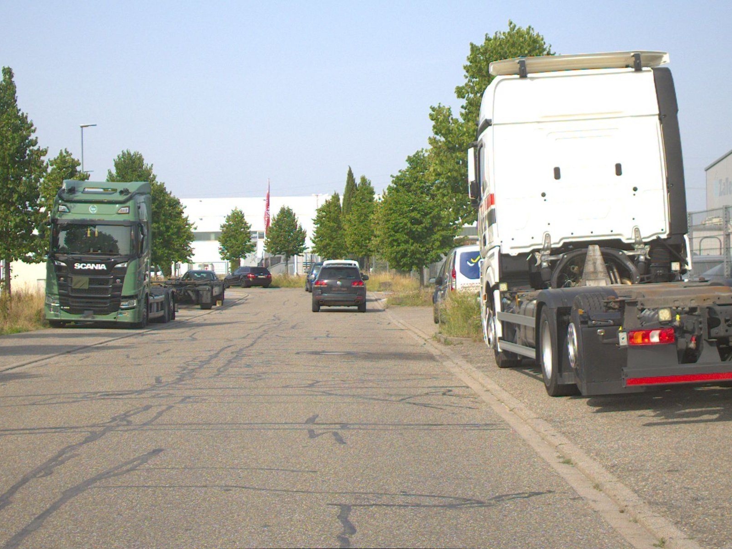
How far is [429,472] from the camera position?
427 inches

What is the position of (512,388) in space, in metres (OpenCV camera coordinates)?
(1.64, 1.26, 17.52)

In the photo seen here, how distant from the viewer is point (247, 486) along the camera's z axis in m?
10.1

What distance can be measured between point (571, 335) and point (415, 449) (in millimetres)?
3567

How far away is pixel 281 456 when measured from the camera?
1155cm

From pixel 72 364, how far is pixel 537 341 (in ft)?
28.2

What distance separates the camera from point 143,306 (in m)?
40.0

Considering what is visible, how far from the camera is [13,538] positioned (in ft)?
27.1

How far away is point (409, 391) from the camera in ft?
57.5

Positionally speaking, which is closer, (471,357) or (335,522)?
(335,522)

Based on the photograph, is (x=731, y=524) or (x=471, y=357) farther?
(x=471, y=357)

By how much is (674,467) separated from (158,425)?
16.5 feet

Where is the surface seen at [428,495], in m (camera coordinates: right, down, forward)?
(0.39, 1.37, 9.81)

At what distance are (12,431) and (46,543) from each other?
5.82m

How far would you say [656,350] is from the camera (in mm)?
12701

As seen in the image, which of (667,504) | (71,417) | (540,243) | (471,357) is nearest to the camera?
(667,504)

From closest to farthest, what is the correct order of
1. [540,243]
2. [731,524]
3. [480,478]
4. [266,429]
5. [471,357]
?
[731,524]
[480,478]
[266,429]
[540,243]
[471,357]

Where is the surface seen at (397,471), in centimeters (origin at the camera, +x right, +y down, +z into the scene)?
(22, 136, 1088)

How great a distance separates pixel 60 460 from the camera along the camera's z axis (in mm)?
11461

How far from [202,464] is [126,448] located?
3.56 ft

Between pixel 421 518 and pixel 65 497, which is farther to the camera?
pixel 65 497

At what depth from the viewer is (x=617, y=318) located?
13.9m

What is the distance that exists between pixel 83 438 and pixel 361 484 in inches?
138
